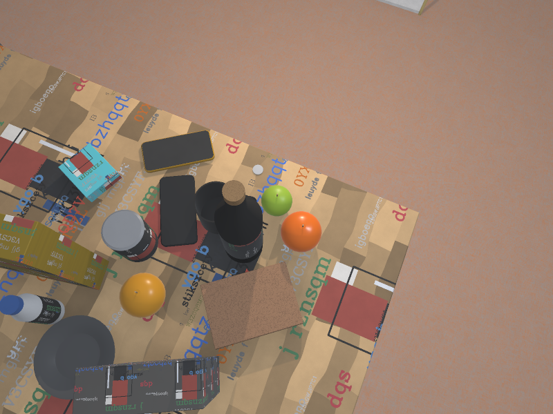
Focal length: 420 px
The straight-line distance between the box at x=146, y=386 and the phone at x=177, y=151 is 491 mm.
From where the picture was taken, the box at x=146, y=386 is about 548 mm away.
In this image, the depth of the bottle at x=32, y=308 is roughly 686 mm.
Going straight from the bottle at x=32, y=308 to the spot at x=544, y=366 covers 1673 mm.
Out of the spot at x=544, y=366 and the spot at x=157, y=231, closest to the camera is the spot at x=157, y=231.
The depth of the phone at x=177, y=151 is 890 mm.
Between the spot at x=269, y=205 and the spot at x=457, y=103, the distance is 1430 mm.
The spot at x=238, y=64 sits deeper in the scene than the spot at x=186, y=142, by 1024 mm.
